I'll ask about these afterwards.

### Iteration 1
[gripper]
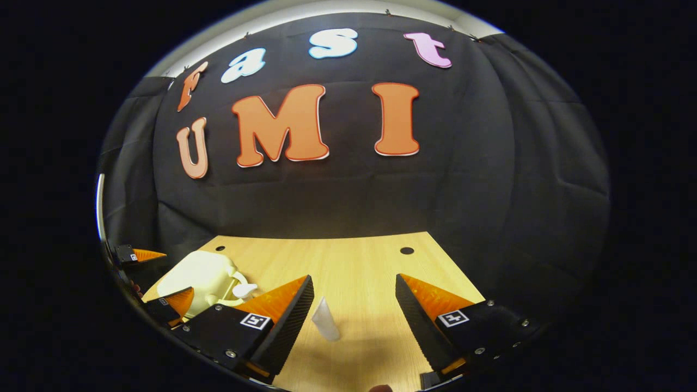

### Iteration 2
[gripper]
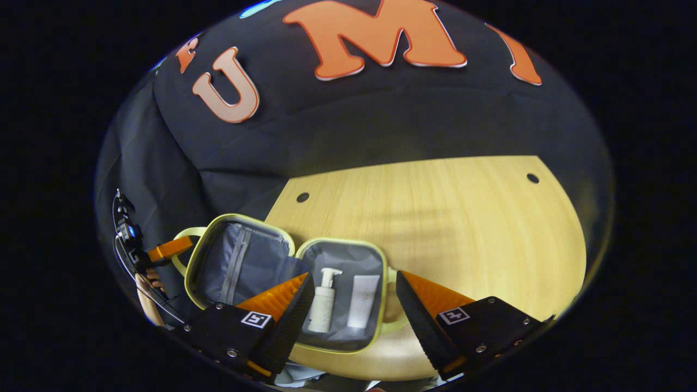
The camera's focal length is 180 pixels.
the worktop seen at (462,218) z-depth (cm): 41.5
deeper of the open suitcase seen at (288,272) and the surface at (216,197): surface at (216,197)
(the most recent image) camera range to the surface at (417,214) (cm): 47.4
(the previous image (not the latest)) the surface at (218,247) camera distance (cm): 67.1
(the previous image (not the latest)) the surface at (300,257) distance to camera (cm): 63.8
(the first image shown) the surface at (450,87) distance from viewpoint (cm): 48.4
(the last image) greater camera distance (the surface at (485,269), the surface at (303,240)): surface at (303,240)
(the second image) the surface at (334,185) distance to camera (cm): 66.5
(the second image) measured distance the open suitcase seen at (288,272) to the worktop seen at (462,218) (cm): 48.0
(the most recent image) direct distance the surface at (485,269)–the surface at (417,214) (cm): 26.3
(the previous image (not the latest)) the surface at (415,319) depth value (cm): 8.8
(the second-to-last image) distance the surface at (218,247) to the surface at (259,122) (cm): 69.6
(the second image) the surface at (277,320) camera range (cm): 7.3
